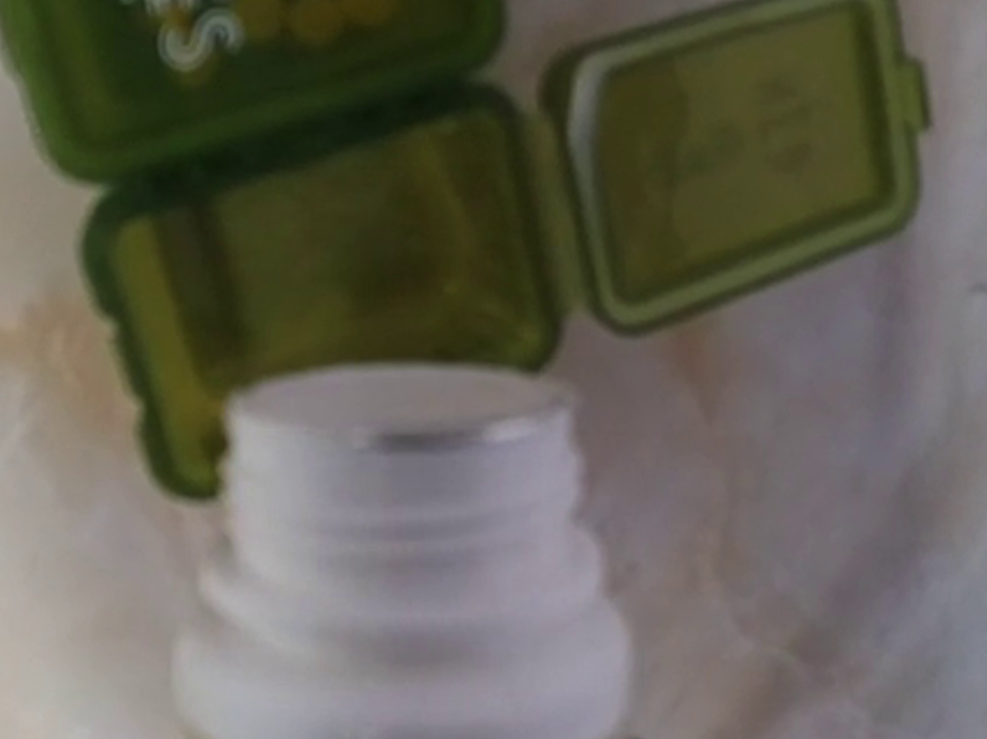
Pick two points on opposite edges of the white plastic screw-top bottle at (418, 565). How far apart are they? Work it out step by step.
True size ≈ 2.7 cm
Opposite edges: (209, 565), (601, 565)
Size in the image = 601 − 209 = 392 px
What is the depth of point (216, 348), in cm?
10.1
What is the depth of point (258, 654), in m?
0.07
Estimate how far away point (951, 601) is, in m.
0.16
